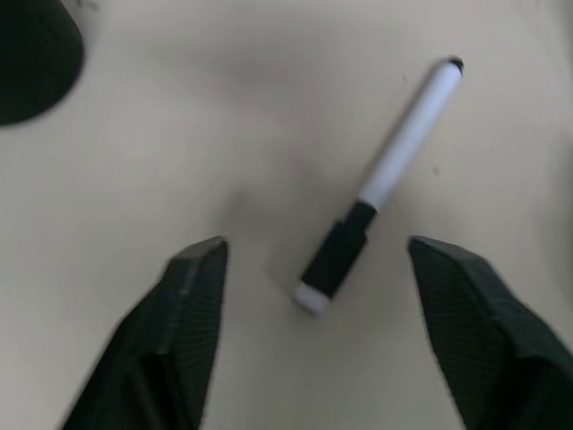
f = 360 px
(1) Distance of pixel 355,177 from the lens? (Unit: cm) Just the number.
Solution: 13.7
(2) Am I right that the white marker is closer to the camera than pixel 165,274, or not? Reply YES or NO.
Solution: NO.
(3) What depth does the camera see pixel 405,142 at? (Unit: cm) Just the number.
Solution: 13.2
